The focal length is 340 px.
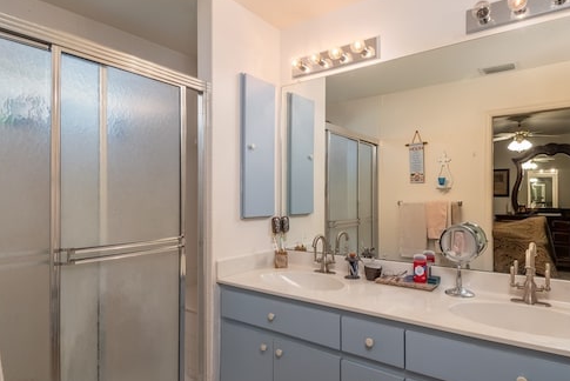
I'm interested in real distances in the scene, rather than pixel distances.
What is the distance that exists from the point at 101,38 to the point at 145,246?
1624mm

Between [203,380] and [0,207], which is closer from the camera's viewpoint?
[0,207]

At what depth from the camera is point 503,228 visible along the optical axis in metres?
1.61

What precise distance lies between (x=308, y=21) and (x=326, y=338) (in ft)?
6.57

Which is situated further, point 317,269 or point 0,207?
point 317,269

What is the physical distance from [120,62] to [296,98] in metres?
1.11

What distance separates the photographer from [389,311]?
4.56 ft

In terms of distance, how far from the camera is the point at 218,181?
6.82 feet

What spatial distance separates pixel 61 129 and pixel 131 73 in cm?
45

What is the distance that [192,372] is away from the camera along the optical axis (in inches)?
81.5

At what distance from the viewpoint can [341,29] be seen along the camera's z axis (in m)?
2.20

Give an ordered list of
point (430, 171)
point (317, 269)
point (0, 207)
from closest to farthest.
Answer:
point (0, 207) → point (430, 171) → point (317, 269)

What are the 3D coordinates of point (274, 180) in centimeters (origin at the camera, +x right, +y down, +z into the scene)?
(-7, -7, 240)

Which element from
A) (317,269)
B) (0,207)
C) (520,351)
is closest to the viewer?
(520,351)

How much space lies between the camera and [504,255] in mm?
1594

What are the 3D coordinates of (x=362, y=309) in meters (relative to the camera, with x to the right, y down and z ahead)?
(0.33, 0.51, 1.43)

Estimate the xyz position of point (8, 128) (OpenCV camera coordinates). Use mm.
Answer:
(-1106, -249, 1468)

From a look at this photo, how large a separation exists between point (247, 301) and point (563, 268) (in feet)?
5.04

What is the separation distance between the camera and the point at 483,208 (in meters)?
1.66

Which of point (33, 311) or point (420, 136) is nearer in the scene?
point (33, 311)

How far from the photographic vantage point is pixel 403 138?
6.37 feet

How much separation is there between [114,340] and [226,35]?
1.80 meters

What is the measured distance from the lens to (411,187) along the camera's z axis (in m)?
1.90
